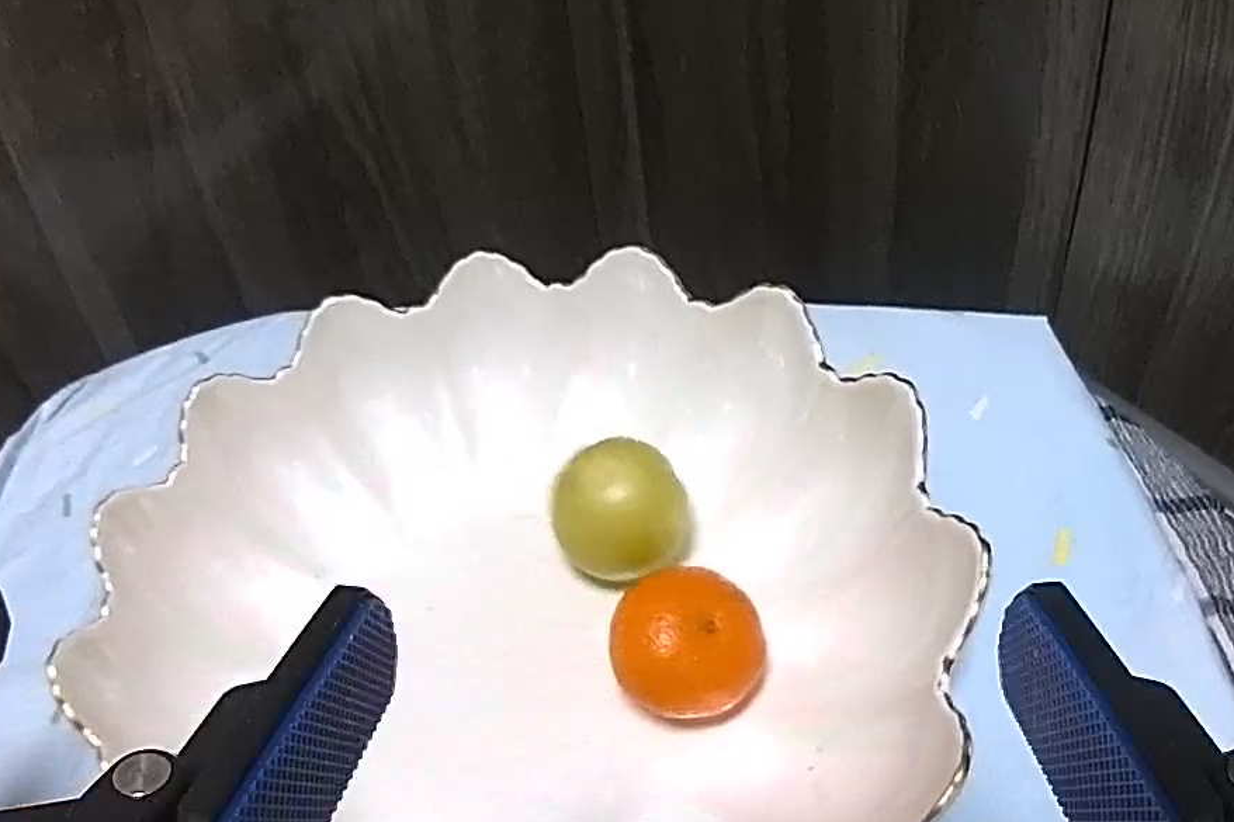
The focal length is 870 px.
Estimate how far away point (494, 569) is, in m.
0.307
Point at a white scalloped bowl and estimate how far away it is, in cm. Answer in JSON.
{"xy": [432, 793], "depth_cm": 24.0}
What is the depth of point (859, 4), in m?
0.438
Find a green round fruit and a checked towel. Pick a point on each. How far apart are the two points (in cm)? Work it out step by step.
Green round fruit: at (621, 512), depth ≈ 27.6 cm
Checked towel: at (1219, 582), depth ≈ 28.0 cm
Difference across the image ≈ 22.5 cm
Depth difference = 28.0 − 27.6 = 0.4 cm
Distance = √(difference across the image² + depth difference²) = √(22.5² + 0.4²) = 22.5 cm
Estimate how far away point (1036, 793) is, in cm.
23.0
